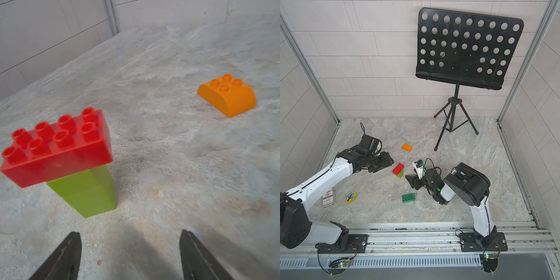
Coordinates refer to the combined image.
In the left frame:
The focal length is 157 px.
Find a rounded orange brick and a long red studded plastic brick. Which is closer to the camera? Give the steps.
Rounded orange brick: pixel (227, 97), depth: about 17.3 cm
Long red studded plastic brick: pixel (57, 148), depth: about 8.8 cm
Depths: 8.8 < 17.3
Closer: long red studded plastic brick
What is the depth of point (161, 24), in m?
0.494
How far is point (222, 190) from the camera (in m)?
0.130
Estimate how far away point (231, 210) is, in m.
0.119
